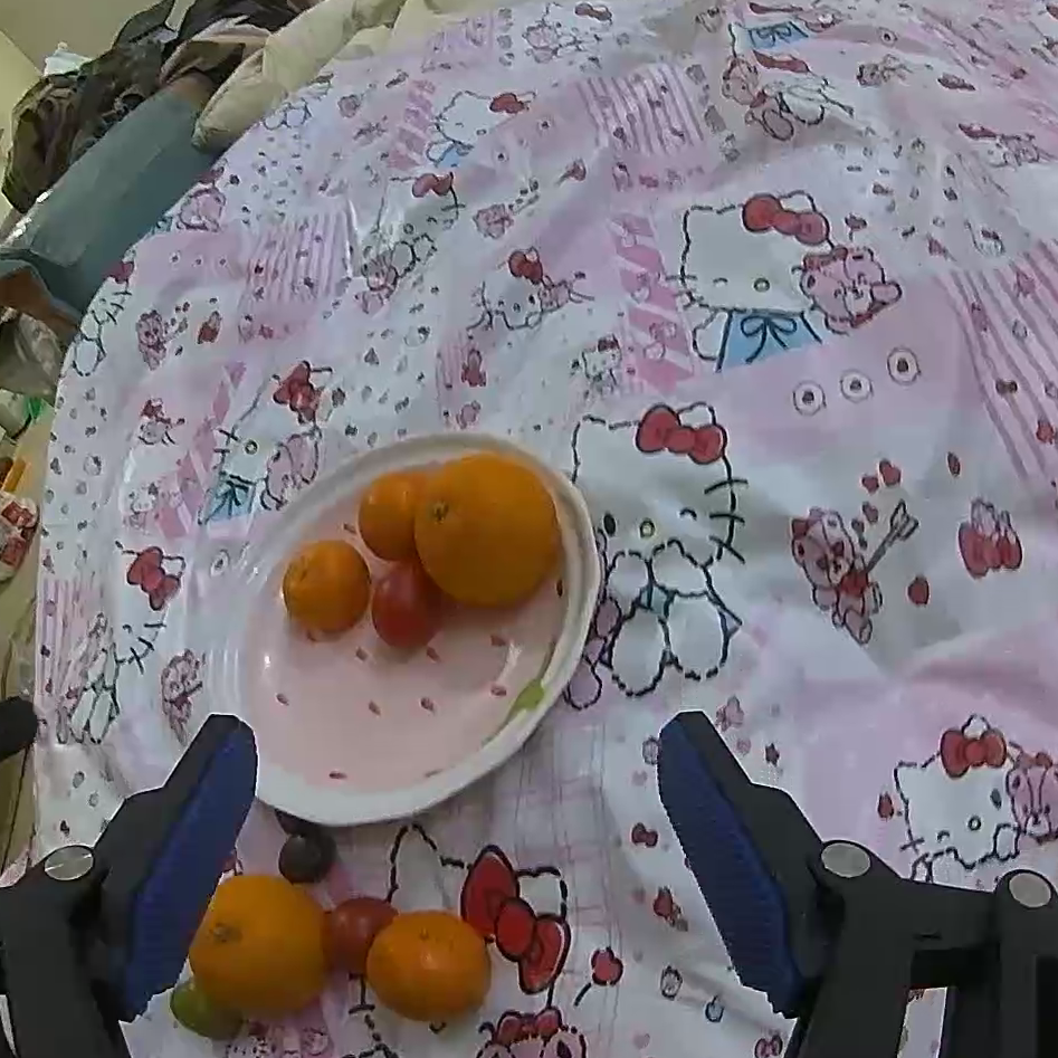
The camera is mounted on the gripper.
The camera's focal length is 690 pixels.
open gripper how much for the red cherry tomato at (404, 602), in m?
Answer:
0.031 metres.
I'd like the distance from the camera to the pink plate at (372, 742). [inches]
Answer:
11.6 inches.
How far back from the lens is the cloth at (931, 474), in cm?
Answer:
21.7 centimetres.
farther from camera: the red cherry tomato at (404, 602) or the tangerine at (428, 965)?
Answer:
The red cherry tomato.
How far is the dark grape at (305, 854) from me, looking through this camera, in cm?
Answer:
27.2 centimetres.
